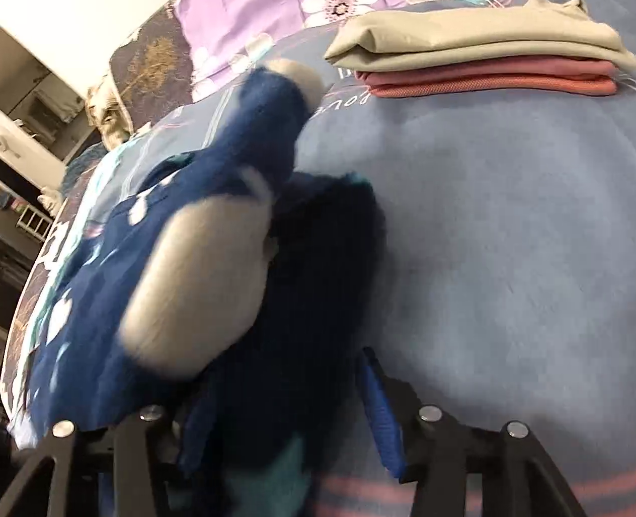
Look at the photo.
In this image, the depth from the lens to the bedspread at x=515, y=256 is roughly 0.105 meters.
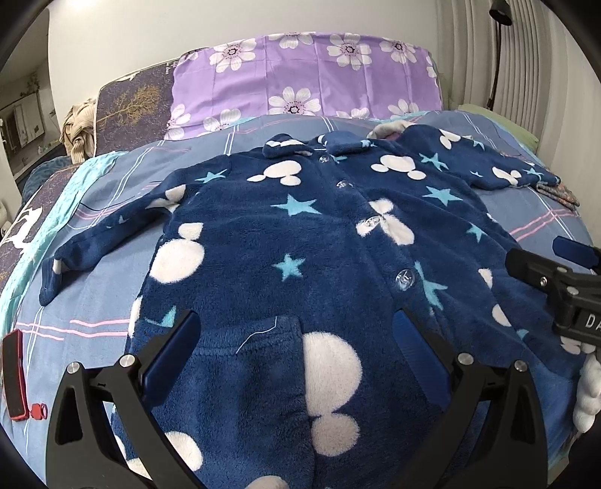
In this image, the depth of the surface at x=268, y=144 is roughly 0.406 meters.
